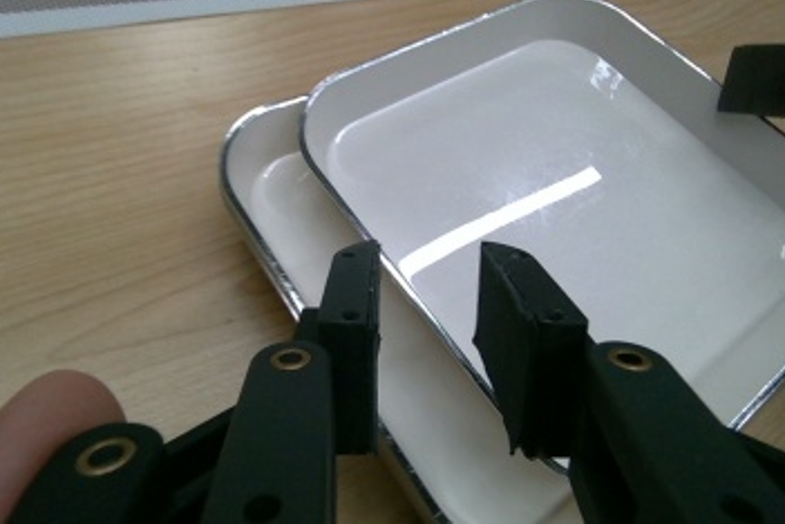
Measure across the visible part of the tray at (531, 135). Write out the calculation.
Actual span ~ 16.5 cm
Opposite edges: (373, 61), (782, 377)
Span in the image = sqrt((782 - 373)**2 + (377 - 61)**2) = 517 px
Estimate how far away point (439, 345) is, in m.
0.140
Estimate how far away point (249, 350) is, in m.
0.138
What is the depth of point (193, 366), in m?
0.132
